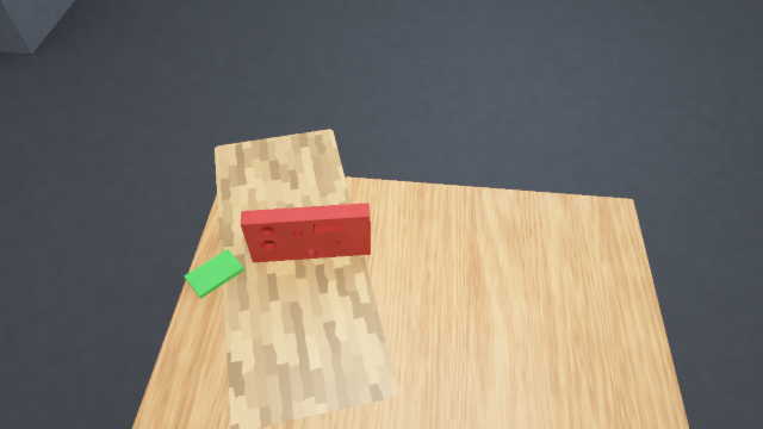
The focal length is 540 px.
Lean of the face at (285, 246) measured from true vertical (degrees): 0°
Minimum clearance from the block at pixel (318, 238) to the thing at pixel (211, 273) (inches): 0.8 inches
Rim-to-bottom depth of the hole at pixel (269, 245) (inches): 0.5 inches
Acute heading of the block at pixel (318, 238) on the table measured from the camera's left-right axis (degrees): 5°
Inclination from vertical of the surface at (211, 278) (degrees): 89°
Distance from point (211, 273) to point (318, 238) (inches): 7.9 inches
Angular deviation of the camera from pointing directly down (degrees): 38°
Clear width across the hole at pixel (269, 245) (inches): 1.1 inches
